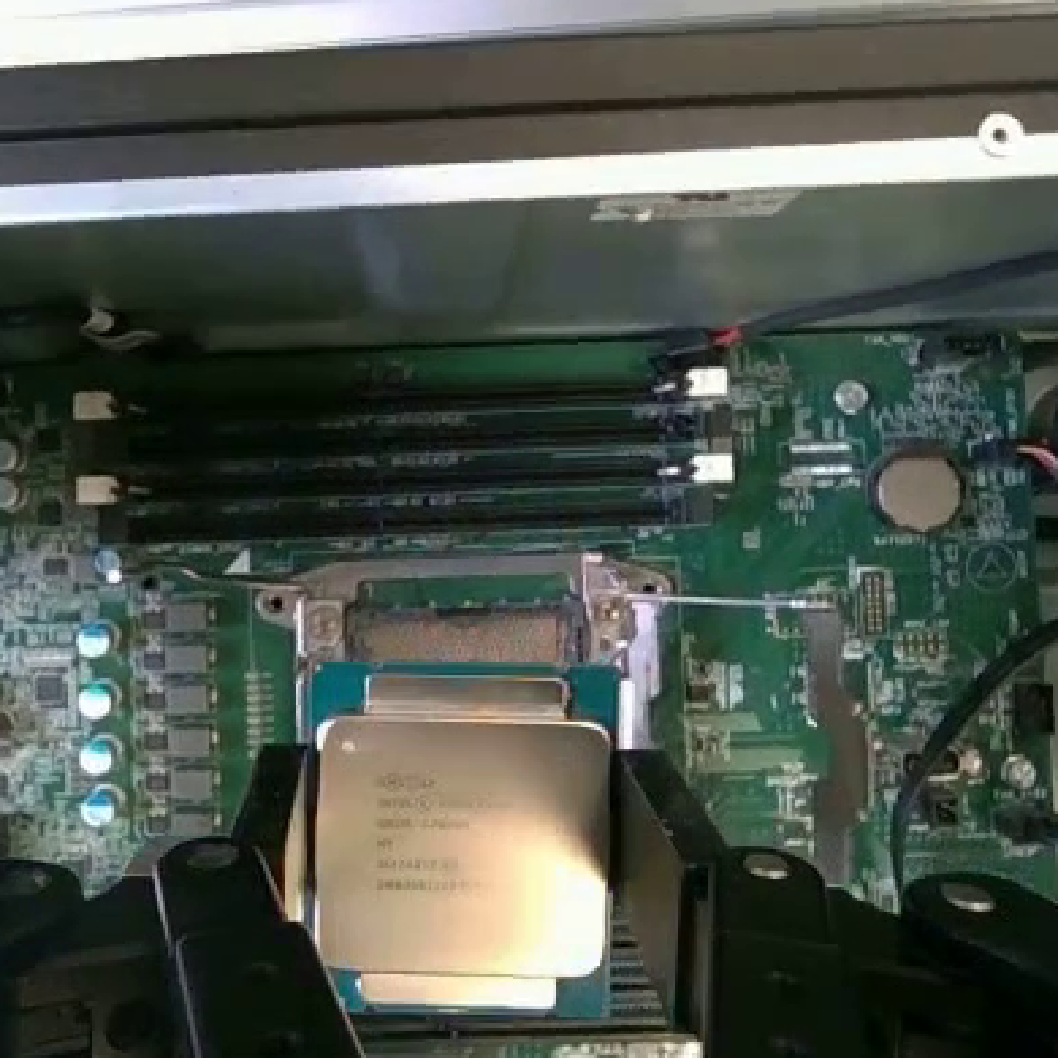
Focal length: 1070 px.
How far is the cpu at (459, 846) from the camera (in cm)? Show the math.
Physical span ~ 4.4 cm
Edge pixels: (455, 1006), (464, 665)
Span in the image = sqrt((464 - 455)**2 + (1006 - 665)**2) = 341 px
Distance = focal length * physical span / span in the image = 1070 * 4.4 / 341 = 13.8 cm
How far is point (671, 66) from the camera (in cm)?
12.1
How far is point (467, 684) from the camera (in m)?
0.15
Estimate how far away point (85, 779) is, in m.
0.28
